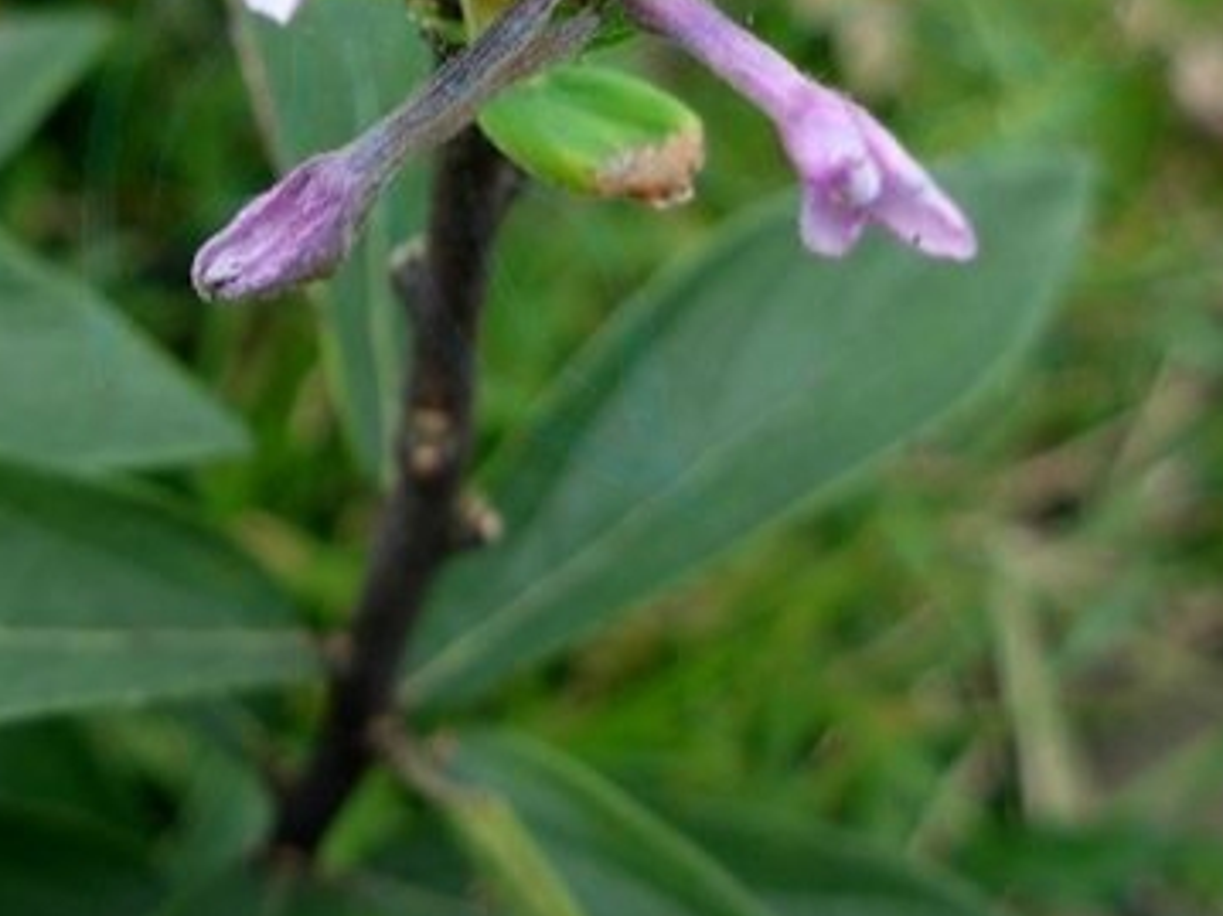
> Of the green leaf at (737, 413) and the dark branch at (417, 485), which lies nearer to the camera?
The dark branch.
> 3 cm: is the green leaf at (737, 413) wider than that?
No.
